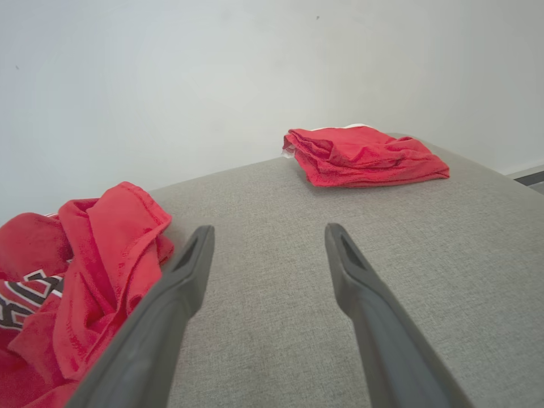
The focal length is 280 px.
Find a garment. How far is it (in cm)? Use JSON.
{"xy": [348, 156], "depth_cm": 29.7}
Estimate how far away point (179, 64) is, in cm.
53.3
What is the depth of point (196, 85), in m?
0.56
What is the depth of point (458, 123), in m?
0.69
